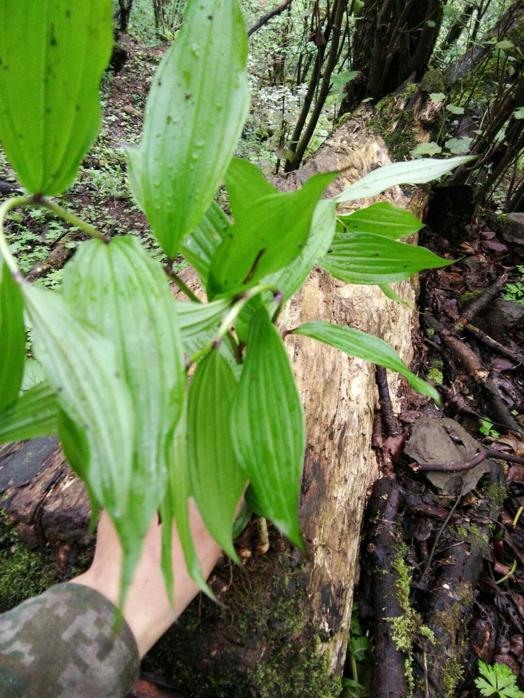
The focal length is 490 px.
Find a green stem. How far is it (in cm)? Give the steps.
Location: (198, 300)
Endpoints: (166, 264), (241, 362)
Apparent size = sqrt((241 - 166)^2 + (362 - 264)^2) = 123 px
Physical size ≈ 6.4 cm
Depth = focal length * physical size / apparent size = 490 * 6.4 / 123 = 25.5 cm
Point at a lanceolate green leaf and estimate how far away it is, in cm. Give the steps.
Location: (138, 350)
Endpoints: (113, 239), (138, 543)
Apparent size = sqrt((138 - 113)^2 + (543 - 239)^2) = 305 px
Physical size ≈ 11.2 cm
Depth = focal length * physical size / apparent size = 490 * 11.2 / 305 = 18.0 cm
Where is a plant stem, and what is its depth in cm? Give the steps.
Location: (231, 319)
Endpoints: (188, 367), (265, 283)
Apparent size = sqrt((265 - 188)^2 + (367 - 283)^2) = 114 px
Physical size ≈ 4.9 cm
Depth = focal length * physical size / apparent size = 490 * 4.9 / 114 = 21.1 cm
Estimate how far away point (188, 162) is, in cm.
22.0
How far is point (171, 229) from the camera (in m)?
0.226
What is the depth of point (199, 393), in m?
0.222
